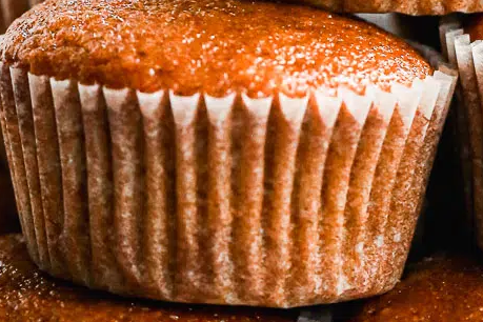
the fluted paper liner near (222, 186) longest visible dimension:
6.0 cm.
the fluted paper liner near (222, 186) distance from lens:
47.9 cm.
